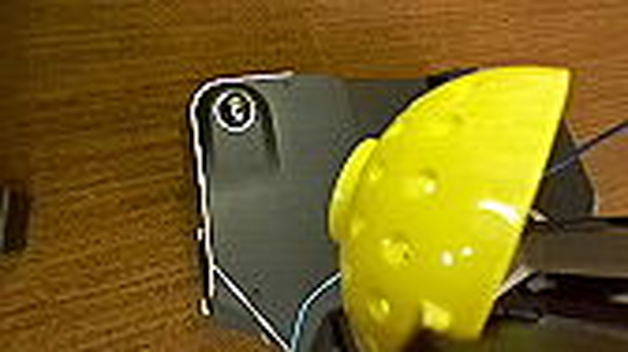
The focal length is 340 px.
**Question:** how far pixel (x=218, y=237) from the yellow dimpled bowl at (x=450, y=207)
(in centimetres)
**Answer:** ~40.5 centimetres

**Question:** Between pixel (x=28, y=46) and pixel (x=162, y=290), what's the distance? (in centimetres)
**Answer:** ~54.4 centimetres

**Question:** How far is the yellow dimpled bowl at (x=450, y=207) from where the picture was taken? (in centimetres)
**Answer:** ~7.4 centimetres

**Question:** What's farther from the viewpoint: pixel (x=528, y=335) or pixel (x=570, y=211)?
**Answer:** Pixel (x=570, y=211)

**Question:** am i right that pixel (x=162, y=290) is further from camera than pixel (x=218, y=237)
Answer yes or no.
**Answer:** Yes

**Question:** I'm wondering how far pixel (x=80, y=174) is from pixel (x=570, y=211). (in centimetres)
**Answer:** ~92.8 centimetres

